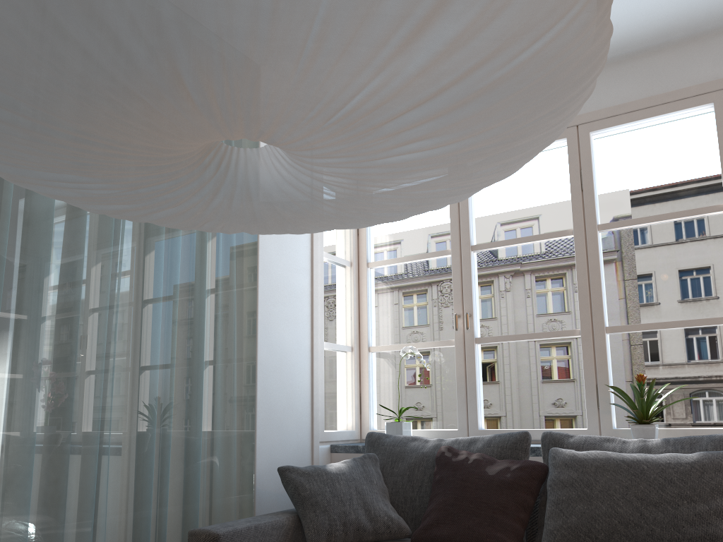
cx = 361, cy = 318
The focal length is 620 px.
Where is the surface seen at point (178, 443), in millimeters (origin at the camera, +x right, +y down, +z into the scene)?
(-754, 518, 2571)

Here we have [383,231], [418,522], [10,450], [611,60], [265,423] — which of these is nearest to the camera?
[10,450]

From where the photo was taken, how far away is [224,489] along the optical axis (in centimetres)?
277

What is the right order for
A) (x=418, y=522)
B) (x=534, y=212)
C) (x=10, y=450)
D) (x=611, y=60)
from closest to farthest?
(x=10, y=450)
(x=418, y=522)
(x=611, y=60)
(x=534, y=212)

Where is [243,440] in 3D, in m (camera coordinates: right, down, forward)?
(-0.55, 0.57, 2.90)

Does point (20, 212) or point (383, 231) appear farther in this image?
point (383, 231)

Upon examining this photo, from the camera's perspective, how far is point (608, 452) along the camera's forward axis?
2.38 meters

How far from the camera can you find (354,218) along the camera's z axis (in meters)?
1.60

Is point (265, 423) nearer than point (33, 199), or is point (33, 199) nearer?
point (33, 199)

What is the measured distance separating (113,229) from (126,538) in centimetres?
117

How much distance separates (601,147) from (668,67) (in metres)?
26.2

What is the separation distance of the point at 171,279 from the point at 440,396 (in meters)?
62.4

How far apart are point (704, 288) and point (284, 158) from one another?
58.4m

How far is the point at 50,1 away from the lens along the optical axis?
2.68 ft

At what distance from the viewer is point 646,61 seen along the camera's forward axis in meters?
3.18

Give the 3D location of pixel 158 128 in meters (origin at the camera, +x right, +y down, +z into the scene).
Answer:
(-0.35, -0.33, 1.09)

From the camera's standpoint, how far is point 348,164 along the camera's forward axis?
1.26m

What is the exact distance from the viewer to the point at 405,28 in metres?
0.88

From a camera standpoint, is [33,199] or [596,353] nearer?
[33,199]

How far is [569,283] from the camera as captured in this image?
58.2 m

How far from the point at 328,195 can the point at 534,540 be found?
6.08 ft

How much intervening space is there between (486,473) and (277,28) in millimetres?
2066

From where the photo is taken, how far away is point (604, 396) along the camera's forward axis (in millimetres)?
3069
